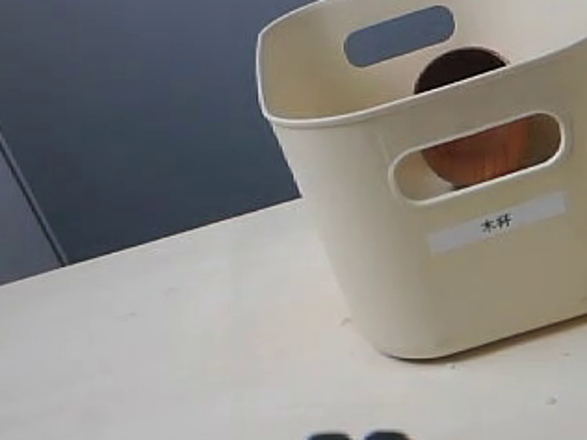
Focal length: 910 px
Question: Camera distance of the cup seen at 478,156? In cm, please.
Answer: 54.8

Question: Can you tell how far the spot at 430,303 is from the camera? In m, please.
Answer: 0.463

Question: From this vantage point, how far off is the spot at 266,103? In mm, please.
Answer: 489

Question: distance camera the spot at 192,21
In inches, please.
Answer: 39.8

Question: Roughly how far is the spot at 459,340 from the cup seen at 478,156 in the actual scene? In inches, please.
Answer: 5.0

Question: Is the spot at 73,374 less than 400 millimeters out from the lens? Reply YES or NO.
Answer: NO

